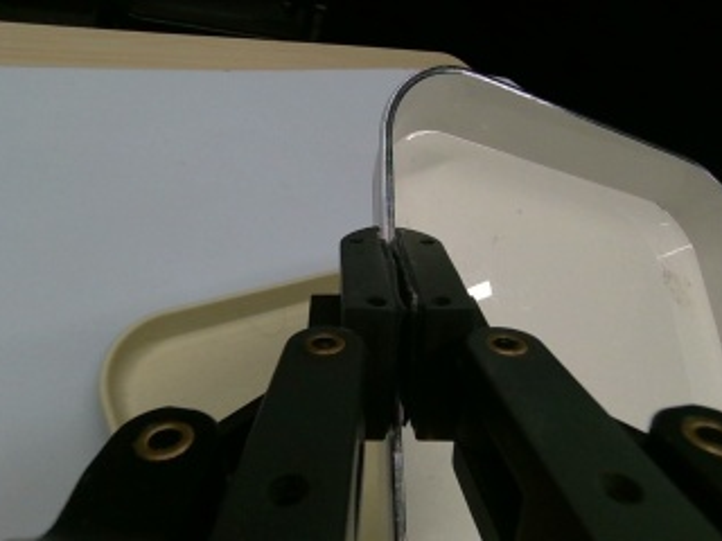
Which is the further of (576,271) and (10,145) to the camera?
(10,145)

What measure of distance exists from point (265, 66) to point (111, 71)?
0.440ft

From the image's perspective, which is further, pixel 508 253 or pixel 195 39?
pixel 195 39

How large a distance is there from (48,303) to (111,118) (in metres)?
0.145

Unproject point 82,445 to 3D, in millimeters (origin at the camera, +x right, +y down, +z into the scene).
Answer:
(-98, 62, 169)

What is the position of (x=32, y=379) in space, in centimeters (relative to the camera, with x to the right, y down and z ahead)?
(-12.2, 4.1, 17.8)

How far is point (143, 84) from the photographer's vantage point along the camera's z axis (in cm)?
33.2

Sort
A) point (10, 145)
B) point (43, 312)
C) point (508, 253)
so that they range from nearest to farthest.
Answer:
point (508, 253) < point (43, 312) < point (10, 145)

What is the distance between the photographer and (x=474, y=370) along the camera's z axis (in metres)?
0.069

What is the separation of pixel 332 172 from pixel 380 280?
263 millimetres

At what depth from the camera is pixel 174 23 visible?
95.7cm

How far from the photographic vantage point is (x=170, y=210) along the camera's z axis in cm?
26.1

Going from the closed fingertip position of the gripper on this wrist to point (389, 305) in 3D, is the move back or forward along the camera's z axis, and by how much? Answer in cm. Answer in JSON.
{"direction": "back", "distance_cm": 3.2}

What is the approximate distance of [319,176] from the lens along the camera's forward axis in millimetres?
331

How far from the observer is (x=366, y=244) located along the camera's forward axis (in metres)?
0.104

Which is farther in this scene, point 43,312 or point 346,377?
point 43,312

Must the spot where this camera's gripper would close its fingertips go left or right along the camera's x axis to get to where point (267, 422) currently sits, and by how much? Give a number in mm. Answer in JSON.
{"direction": "left", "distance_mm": 19}

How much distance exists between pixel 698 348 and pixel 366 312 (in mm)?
145

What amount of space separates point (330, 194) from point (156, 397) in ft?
0.582

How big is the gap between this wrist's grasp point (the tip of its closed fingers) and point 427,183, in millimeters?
51

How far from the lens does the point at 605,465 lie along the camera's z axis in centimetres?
5.0

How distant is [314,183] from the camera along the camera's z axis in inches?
12.74

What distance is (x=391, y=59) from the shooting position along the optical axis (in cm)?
55.3

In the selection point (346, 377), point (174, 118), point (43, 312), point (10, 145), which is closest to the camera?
point (346, 377)

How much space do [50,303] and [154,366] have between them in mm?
53

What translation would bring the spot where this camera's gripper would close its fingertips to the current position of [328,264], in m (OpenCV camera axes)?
(-0.027, -0.010, 0.163)

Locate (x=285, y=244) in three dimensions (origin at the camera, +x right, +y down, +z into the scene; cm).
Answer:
(-4.3, -1.5, 27.5)
